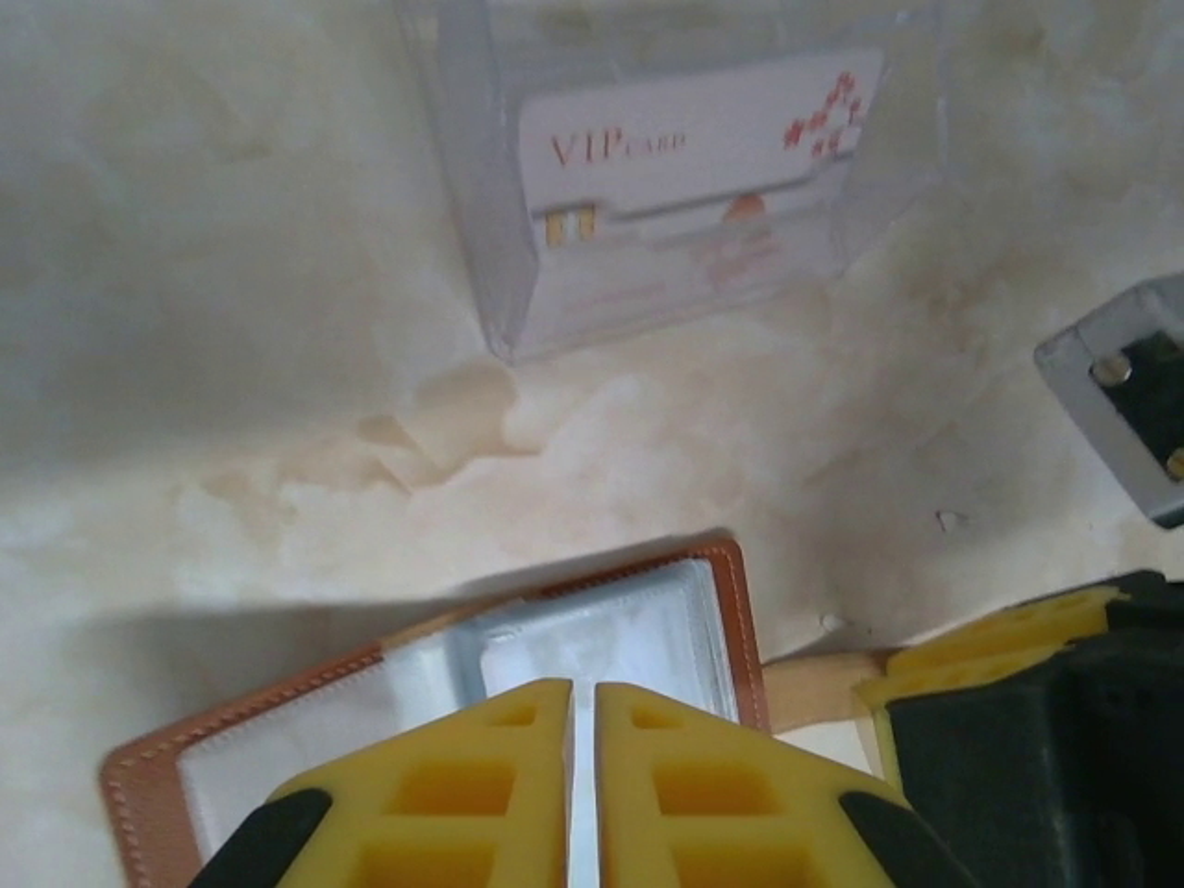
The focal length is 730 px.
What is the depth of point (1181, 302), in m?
0.115
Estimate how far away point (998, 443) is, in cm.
23.4
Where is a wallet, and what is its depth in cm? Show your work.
Location: (659, 624)
Edge pixels: (105, 804), (752, 630)
Size in the image = sqrt((752 - 105)**2 + (804 - 630)**2) = 670 px
Real size ~ 16.3 cm
Depth = focal length * real size / size in the image = 730 * 16.3 / 670 = 17.8 cm
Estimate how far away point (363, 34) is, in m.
0.169
